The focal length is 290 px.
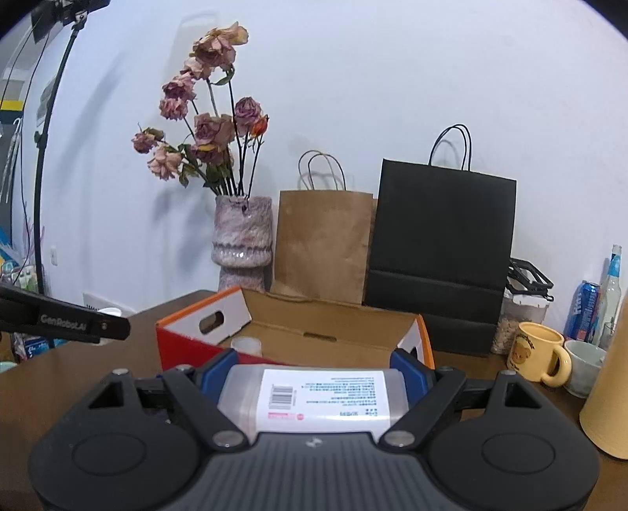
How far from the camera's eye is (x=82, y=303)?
1030mm

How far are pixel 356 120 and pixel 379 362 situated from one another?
1.634 ft

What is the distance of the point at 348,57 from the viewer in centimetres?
53.1

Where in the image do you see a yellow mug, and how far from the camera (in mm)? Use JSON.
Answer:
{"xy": [538, 354], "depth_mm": 362}

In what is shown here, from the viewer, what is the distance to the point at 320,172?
2.017 feet

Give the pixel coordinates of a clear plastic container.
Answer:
(314, 397)

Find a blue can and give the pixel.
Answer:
[587,311]

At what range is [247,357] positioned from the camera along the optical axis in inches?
11.26

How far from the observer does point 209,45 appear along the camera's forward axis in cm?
30.2

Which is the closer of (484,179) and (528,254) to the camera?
(484,179)

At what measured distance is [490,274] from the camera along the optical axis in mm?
443

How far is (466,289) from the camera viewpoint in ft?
1.518

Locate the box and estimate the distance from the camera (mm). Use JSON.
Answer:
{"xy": [188, 342], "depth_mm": 308}

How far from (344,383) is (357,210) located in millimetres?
496

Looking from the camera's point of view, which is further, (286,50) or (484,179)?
(286,50)

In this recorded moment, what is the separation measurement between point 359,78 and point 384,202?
12.93 inches

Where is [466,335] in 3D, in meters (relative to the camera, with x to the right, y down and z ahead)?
(0.272, 0.092, 0.472)

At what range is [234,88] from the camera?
628 millimetres

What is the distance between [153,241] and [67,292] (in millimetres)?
811

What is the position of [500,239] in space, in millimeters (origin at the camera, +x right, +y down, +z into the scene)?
(318, -76, 427)

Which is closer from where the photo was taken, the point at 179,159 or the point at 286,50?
the point at 179,159
